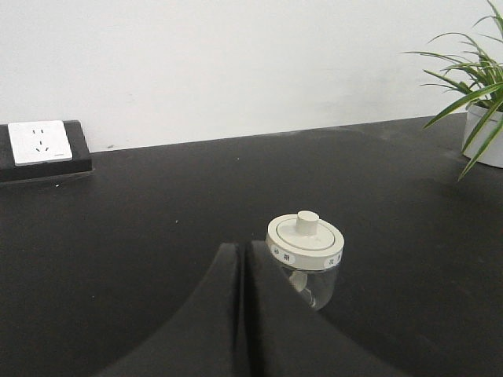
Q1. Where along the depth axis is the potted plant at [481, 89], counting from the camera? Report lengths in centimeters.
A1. 80.2 cm or so.

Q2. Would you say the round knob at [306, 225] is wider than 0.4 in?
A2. yes

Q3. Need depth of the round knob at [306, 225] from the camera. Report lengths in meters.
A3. The round knob at [306, 225] sits about 0.386 m away.

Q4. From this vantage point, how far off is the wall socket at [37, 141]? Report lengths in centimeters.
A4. Estimated at 64.9 cm.

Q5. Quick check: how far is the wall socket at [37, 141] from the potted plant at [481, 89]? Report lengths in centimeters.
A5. About 85.7 cm, straight-line.

